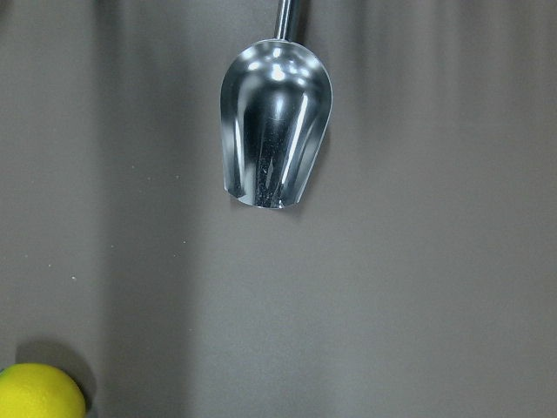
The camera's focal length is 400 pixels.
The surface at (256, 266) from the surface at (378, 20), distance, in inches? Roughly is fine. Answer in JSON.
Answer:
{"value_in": 10}
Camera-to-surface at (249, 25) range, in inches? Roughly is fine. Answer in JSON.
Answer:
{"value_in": 15}
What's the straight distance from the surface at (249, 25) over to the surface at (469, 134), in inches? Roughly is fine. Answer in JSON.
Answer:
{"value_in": 9}
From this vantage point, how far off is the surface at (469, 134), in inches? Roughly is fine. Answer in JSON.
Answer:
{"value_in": 15}
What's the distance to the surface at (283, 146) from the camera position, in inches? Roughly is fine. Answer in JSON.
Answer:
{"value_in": 14}
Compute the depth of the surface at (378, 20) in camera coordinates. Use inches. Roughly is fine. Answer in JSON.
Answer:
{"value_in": 15}
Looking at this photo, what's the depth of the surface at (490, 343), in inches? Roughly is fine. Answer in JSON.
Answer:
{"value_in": 16}
